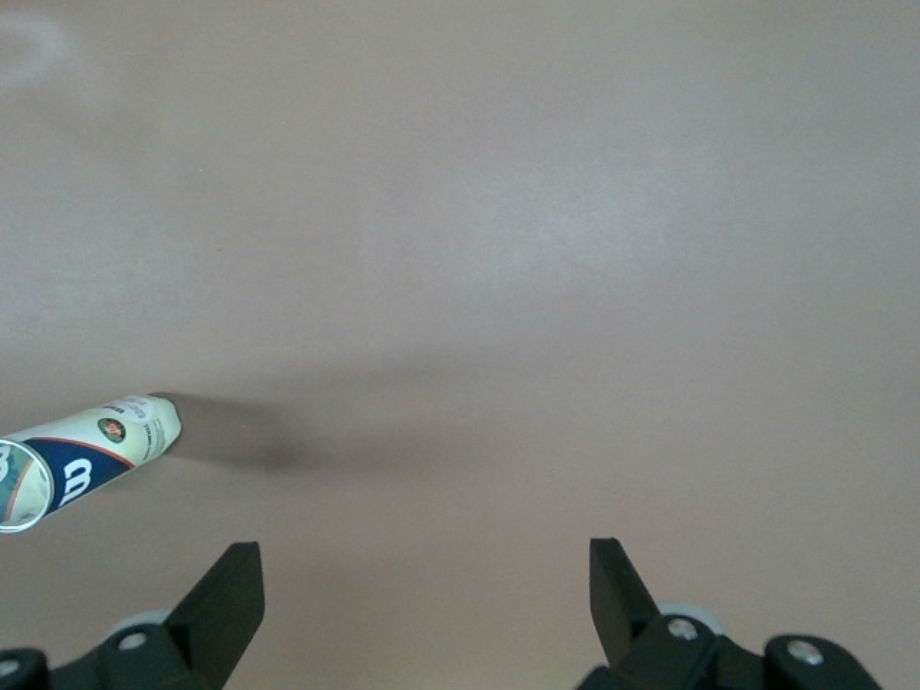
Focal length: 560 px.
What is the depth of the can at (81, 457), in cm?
50.2
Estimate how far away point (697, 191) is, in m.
0.60
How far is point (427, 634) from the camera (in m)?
0.66
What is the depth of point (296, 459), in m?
0.64
